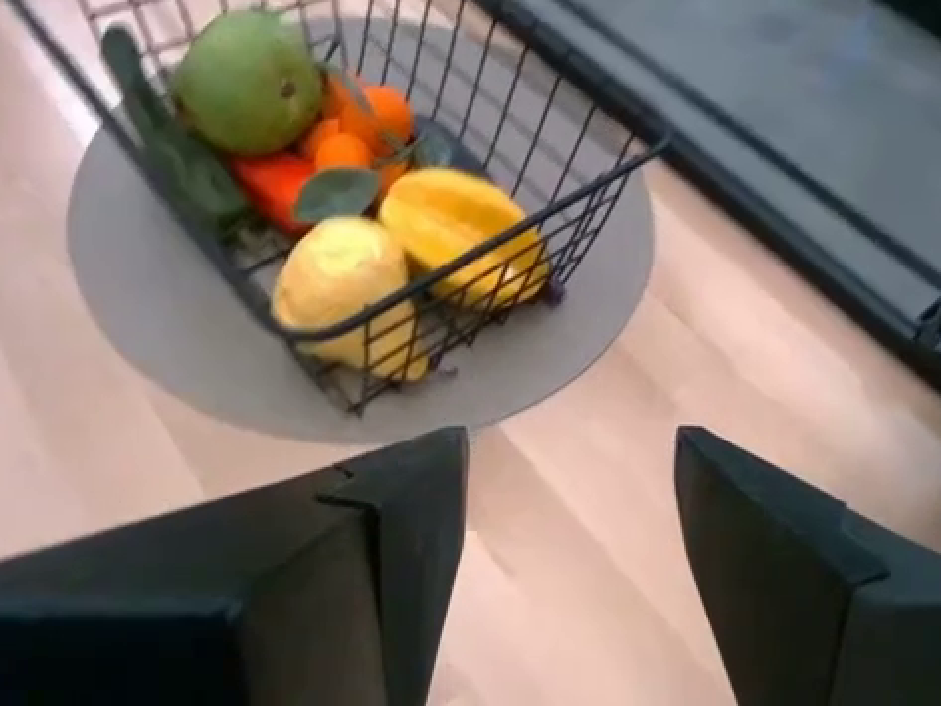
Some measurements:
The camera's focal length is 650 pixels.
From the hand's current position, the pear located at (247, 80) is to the left.
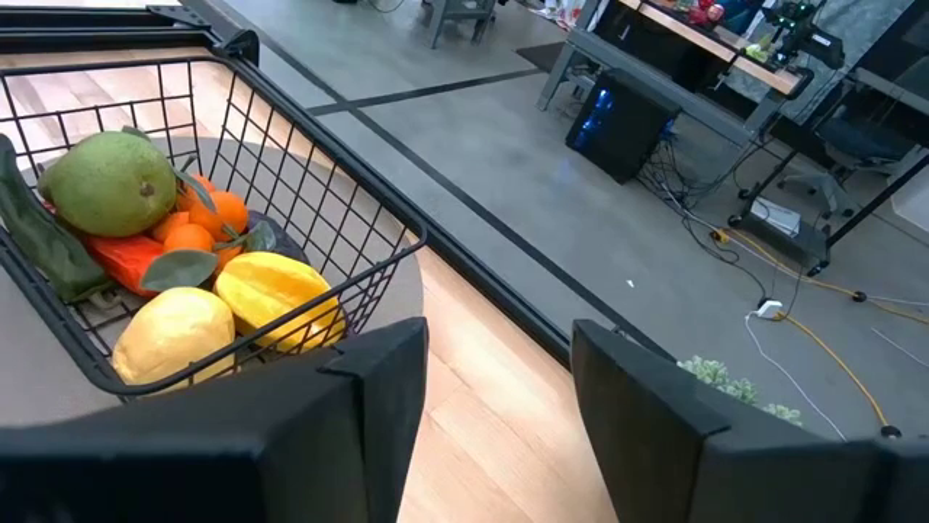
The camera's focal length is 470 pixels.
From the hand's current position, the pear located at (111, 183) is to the left.
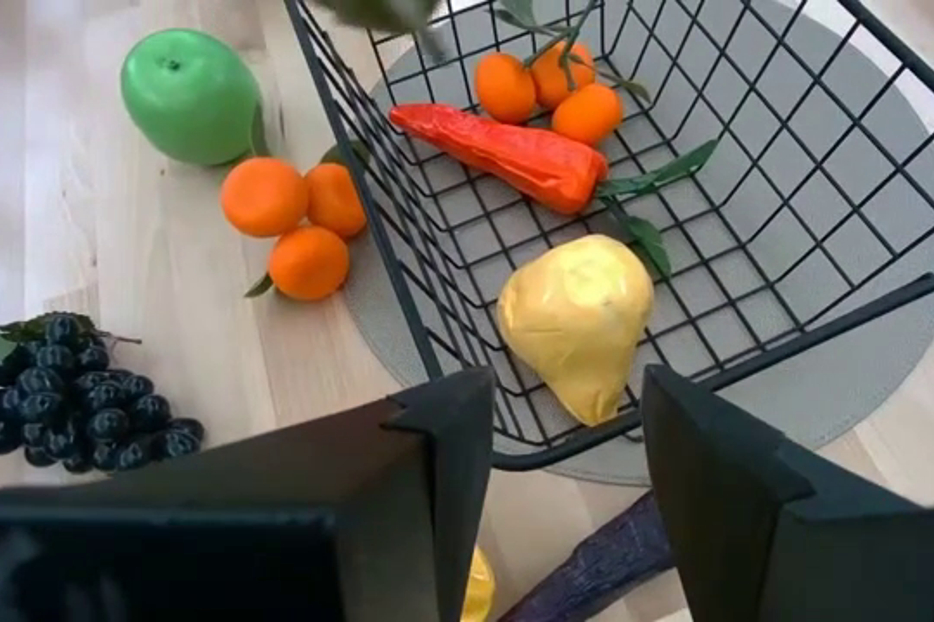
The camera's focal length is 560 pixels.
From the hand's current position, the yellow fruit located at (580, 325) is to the right.
